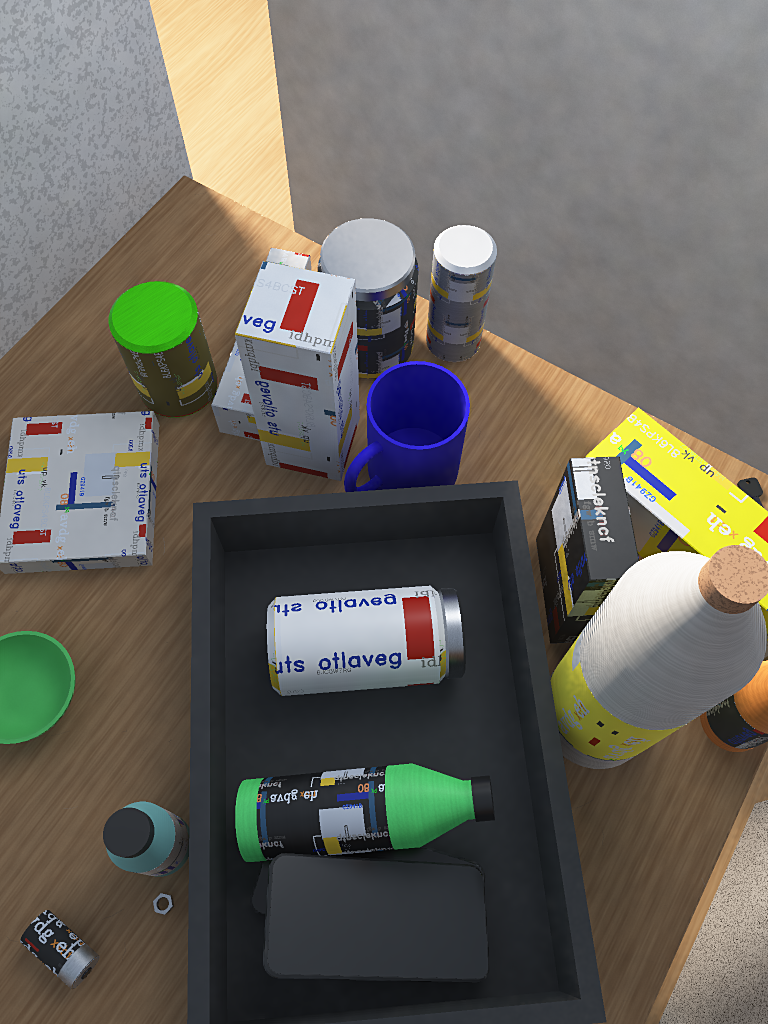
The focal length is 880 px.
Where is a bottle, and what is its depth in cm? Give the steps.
Position in the image: (147, 839)
Opposite edges: (146, 802), (146, 874)
Size in the image = 874 - 802 = 72 px
Real size: about 4.6 cm
Distance = focal length * real size / size in the image = 880 * 4.6 / 72 = 56.2 cm
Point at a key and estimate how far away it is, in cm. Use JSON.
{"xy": [751, 489], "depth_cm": 78.3}
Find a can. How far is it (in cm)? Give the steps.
Position in the image: (459, 292)
Opposite edges: (430, 290), (488, 297)
Size in the image = sqrt((488 - 430)^2 + (297 - 290)^2) = 58 px
Real size: about 5.0 cm
Distance = focal length * real size / size in the image = 880 * 5.0 / 58 = 75.9 cm
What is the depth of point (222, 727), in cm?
67.6
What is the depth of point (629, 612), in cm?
47.8
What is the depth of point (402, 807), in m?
0.59
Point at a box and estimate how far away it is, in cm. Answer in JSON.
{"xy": [584, 544], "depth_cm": 60.1}
